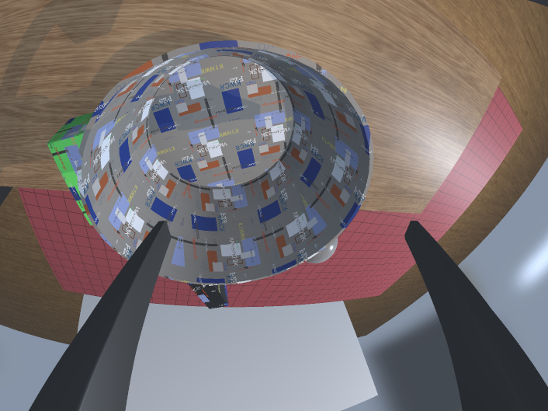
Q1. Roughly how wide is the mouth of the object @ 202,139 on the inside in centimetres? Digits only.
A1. 16.6

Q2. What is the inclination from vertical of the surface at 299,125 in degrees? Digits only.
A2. 15

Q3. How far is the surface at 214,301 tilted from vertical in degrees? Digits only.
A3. 90

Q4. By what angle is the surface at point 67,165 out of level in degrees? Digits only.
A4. 0

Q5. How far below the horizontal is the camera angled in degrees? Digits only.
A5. 45

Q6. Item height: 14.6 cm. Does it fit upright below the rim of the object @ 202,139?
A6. nope

